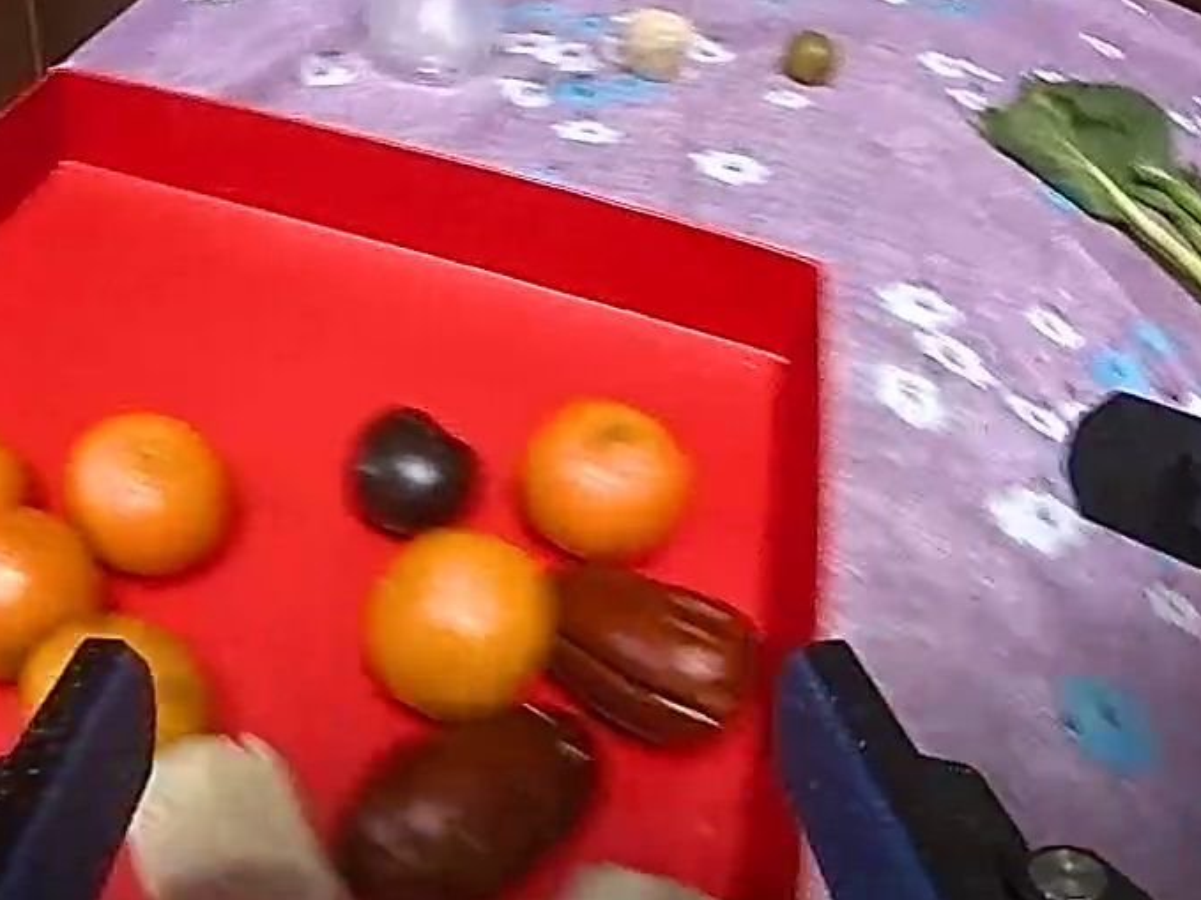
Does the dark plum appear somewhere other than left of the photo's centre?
no

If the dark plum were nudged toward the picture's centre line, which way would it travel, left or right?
right

